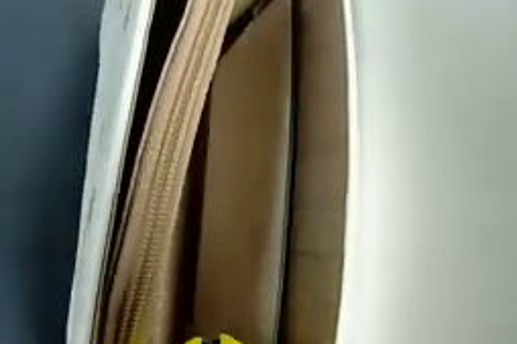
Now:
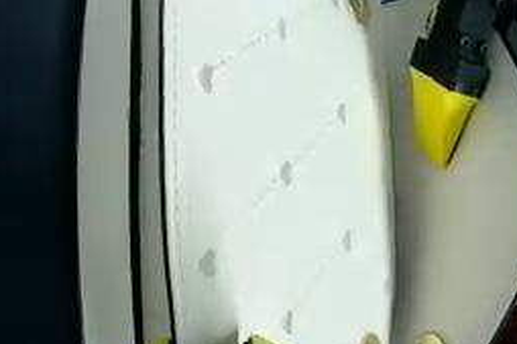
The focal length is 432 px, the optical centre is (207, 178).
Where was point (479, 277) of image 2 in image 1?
[367, 322]
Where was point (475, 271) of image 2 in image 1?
[365, 315]
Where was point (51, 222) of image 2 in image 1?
out of view
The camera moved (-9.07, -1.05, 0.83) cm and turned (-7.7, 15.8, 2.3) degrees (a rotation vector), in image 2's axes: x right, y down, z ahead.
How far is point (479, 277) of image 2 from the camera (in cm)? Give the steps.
In image 1: (367, 322)
Lens distortion: too large to triangulate
Depth ≈ 14.4 cm
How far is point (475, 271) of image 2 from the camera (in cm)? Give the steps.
In image 1: (365, 315)
Lens distortion: too large to triangulate
Depth ≈ 14.6 cm
